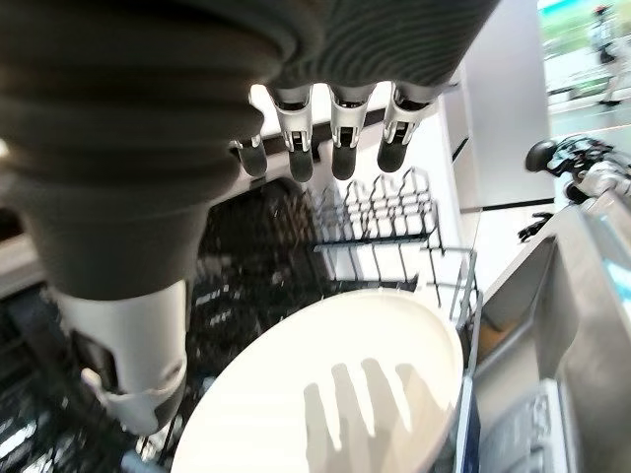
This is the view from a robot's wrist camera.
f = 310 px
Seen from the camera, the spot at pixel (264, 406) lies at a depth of 0.24 m.
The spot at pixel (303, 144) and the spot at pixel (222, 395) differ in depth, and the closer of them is the spot at pixel (303, 144).
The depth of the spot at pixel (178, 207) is 0.06 m.
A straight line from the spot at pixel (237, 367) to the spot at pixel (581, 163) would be 1.17 m long.
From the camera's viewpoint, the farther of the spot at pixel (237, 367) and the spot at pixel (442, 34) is the spot at pixel (237, 367).
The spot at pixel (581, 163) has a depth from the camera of 0.93 m.
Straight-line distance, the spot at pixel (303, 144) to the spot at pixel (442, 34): 0.09 m.
